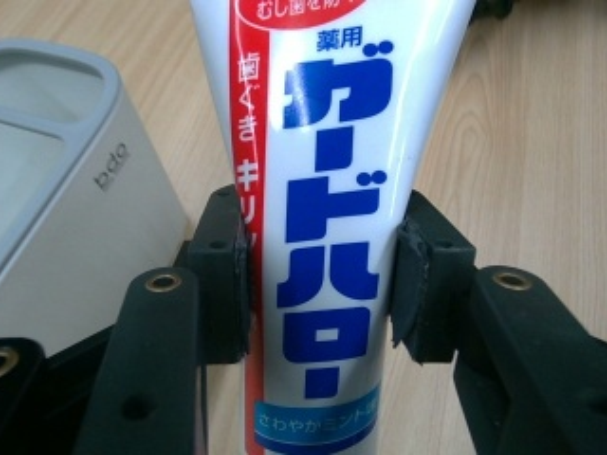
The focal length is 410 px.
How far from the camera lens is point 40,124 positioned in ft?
0.456

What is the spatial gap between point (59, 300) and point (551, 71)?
33.2 centimetres

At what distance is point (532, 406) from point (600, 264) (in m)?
0.221

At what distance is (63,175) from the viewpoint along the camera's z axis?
0.127 meters

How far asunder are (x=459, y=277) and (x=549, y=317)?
0.017m

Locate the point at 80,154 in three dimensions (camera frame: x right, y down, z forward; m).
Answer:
(-0.073, -0.024, 0.131)

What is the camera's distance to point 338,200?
0.085 metres

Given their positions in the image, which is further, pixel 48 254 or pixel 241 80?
pixel 48 254

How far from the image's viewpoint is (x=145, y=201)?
184 millimetres

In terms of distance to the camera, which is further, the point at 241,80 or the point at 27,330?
the point at 27,330

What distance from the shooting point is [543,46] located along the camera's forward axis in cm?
30.7

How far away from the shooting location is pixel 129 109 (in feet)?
0.499

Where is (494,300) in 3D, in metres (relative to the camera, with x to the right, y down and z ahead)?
(0.032, 0.012, 0.071)

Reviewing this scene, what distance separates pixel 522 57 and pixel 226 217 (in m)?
0.302

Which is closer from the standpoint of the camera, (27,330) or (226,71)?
(226,71)

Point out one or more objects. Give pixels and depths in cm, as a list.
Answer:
- toothpaste tube [329, 207]: 8.6 cm

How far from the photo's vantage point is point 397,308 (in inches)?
3.64

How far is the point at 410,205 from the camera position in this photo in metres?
0.097
